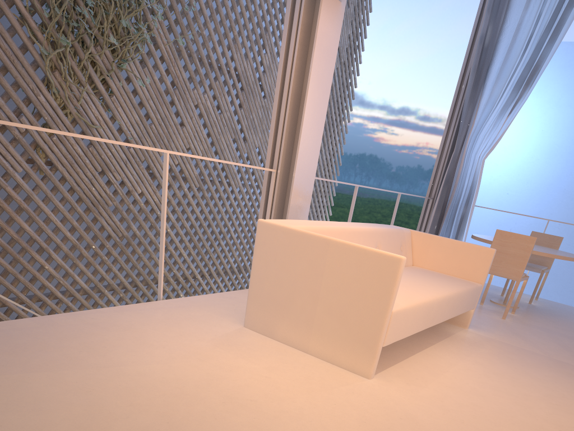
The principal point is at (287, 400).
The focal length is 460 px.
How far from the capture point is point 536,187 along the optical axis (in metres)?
8.11

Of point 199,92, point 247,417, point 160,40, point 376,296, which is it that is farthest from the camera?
point 199,92

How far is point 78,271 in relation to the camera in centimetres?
448

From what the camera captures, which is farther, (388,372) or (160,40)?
(160,40)

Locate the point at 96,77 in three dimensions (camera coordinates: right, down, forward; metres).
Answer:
(-1.08, -1.83, 2.61)

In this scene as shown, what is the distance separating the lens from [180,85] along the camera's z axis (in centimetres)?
314

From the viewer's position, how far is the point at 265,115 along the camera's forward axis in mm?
3999

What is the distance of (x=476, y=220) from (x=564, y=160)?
1.60 meters

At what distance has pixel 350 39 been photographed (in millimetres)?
4727

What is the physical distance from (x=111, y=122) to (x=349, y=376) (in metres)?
2.58

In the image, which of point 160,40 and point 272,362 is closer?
point 272,362

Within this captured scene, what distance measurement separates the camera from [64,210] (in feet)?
8.97

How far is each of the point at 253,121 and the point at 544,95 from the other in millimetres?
6561

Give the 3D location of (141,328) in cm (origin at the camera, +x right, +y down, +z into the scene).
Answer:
(-44, -22, 139)

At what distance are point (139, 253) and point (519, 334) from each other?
2.58 meters

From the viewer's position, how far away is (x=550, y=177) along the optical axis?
7962 mm

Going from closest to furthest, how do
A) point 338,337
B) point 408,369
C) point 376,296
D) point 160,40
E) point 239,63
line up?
point 376,296, point 338,337, point 408,369, point 160,40, point 239,63

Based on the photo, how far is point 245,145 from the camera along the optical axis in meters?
3.92

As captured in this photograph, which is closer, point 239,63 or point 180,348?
point 180,348

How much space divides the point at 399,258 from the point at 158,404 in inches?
27.8

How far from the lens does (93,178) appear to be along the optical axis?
9.26 ft

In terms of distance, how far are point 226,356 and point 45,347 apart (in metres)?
0.46

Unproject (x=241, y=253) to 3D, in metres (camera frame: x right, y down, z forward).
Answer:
(-0.44, -1.41, 4.42)
